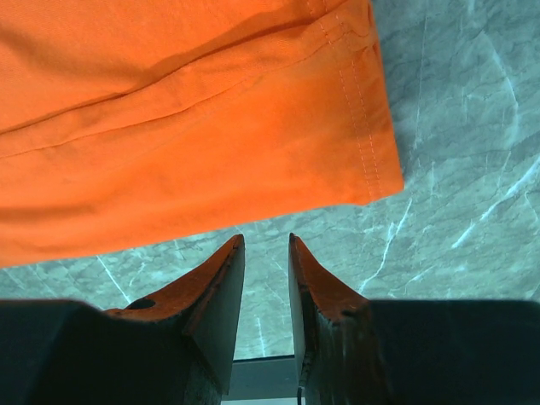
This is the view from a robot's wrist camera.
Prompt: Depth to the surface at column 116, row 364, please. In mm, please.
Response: It's roughly 43 millimeters from the lens.

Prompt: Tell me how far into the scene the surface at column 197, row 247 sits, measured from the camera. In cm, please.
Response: Its depth is about 25.6 centimeters.

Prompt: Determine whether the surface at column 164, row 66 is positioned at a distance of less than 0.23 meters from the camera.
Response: yes

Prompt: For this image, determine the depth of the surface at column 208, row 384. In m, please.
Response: It's roughly 0.080 meters from the lens.

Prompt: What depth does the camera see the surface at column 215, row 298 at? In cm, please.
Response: I'd estimate 8.6 centimeters.

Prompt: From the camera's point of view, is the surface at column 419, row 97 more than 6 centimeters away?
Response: yes

